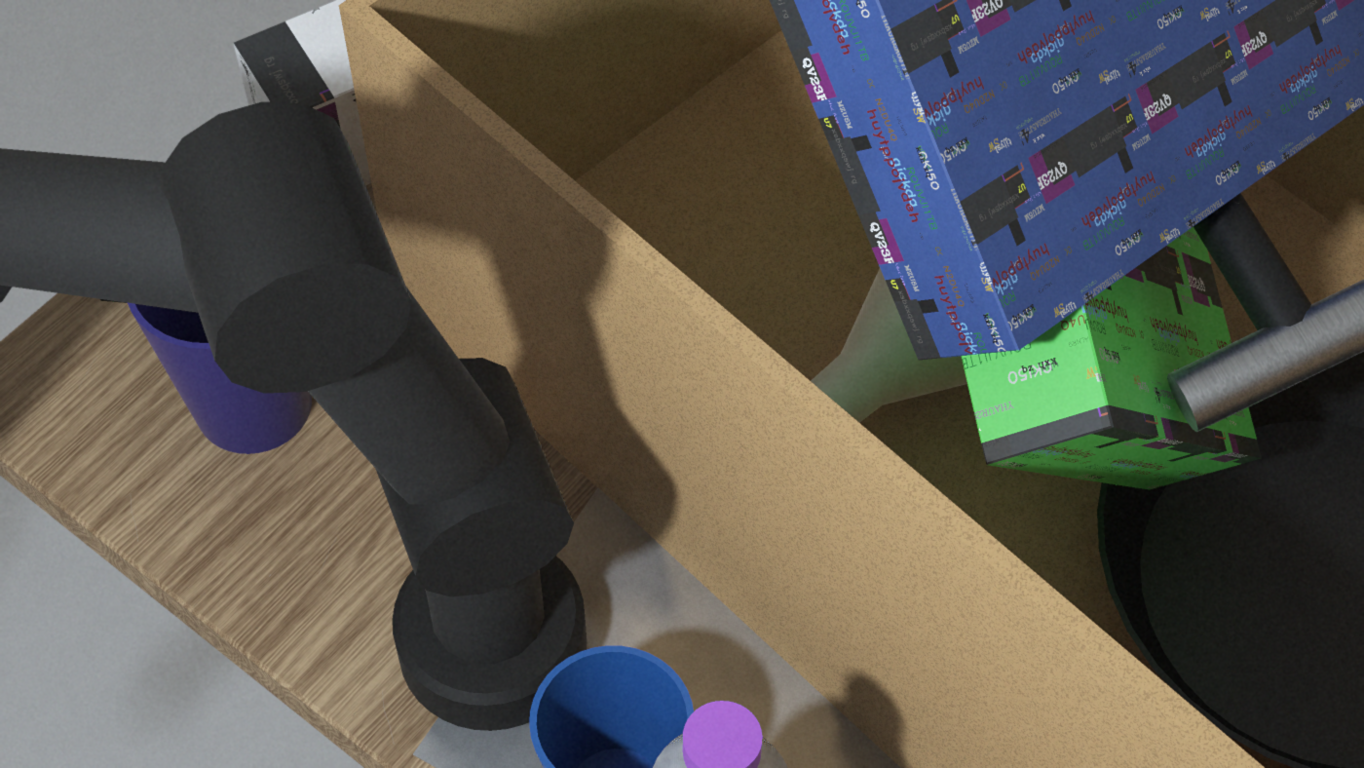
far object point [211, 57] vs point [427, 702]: point [211, 57]
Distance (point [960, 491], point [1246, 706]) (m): 0.169
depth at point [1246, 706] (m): 1.023
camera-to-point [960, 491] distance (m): 1.090
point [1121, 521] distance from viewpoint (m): 1.050
